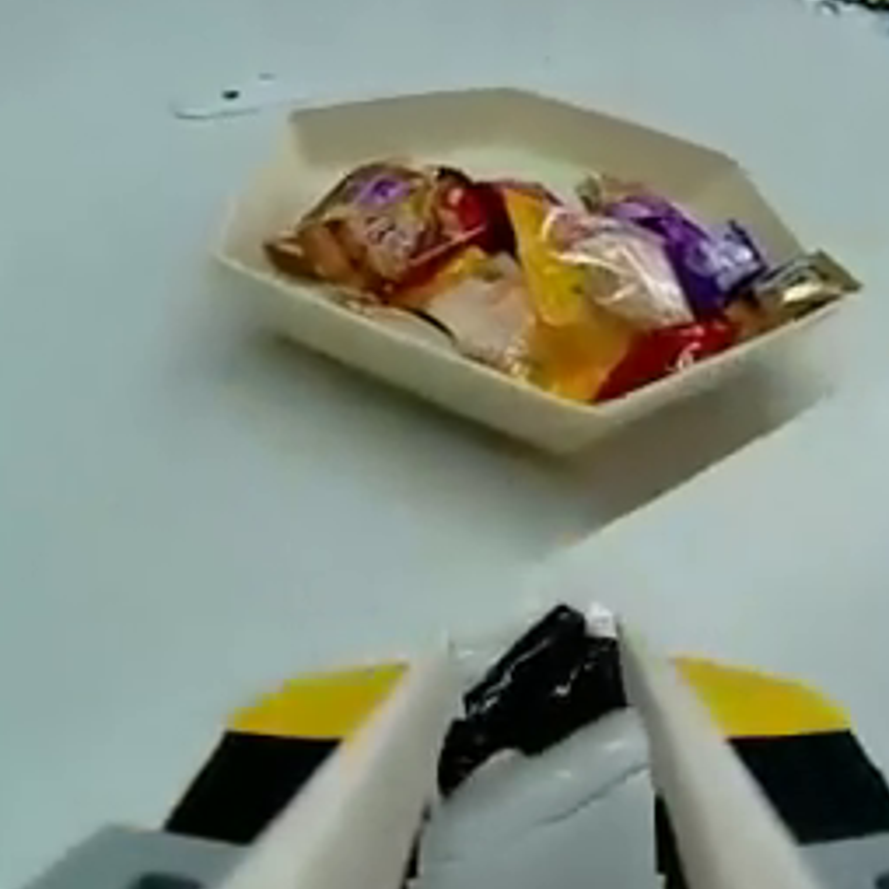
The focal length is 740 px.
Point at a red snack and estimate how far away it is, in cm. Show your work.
Location: (666, 351)
Edge pixels: (605, 378), (730, 322)
Apparent size = √((730 − 605)² + (378 − 322)²) = 137 px
Physical size ≈ 3.9 cm
Depth = focal length × physical size ÷ apparent size = 740 × 3.9 ÷ 137 = 21.1 cm
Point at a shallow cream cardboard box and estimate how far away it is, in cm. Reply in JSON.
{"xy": [495, 131], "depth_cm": 32.9}
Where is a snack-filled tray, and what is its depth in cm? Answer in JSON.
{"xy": [558, 271], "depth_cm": 20.2}
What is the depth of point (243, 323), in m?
0.22
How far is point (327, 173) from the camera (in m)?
0.29
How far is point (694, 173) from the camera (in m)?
0.31
